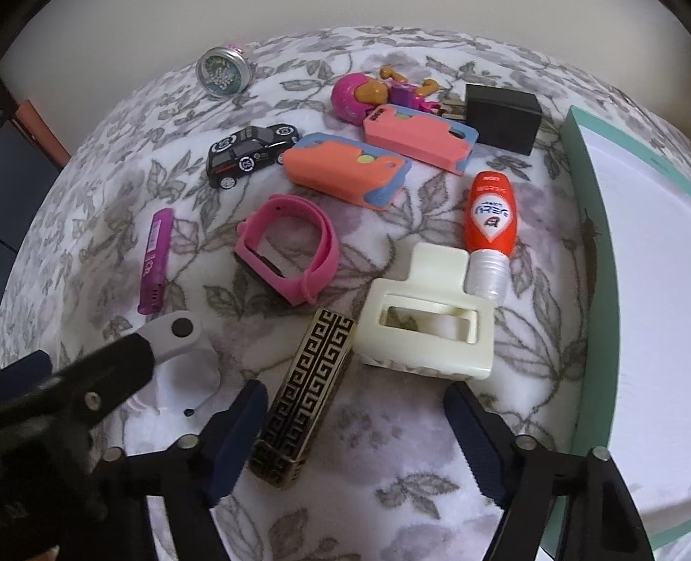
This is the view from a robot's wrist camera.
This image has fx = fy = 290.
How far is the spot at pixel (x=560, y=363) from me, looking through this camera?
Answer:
11 cm
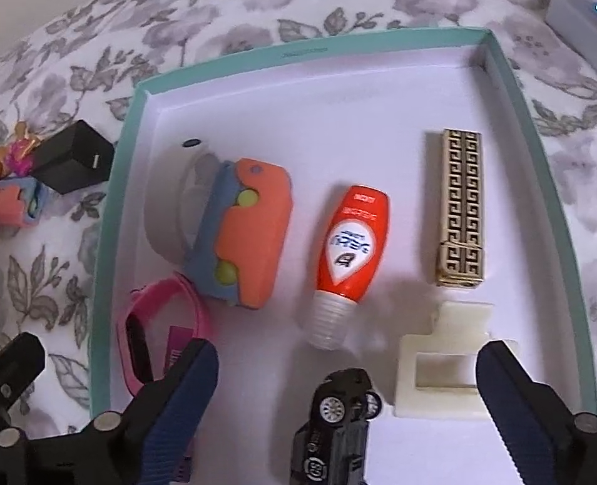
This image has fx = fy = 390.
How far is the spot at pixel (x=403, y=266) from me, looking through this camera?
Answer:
18 cm
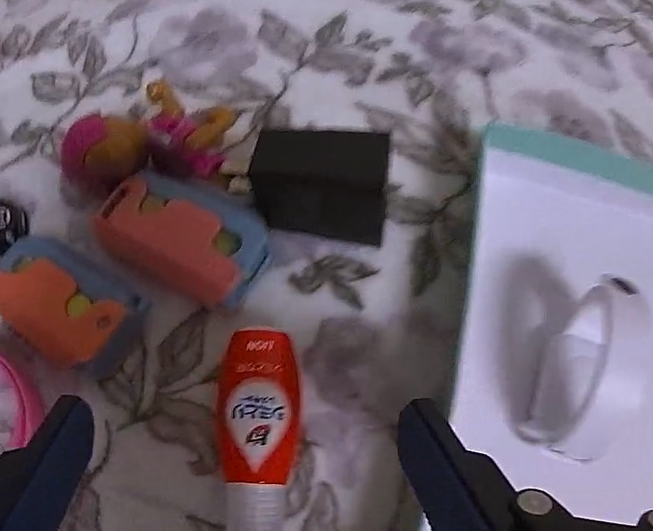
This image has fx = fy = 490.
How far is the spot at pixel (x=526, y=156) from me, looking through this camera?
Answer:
20 cm
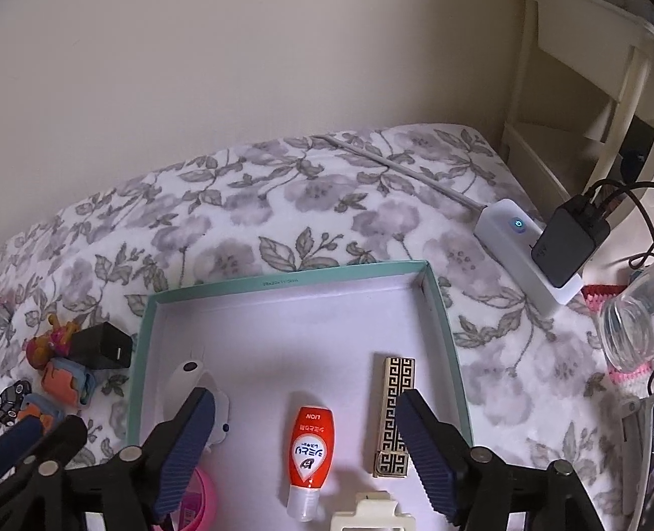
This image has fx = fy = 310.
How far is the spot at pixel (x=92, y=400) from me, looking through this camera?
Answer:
20 cm
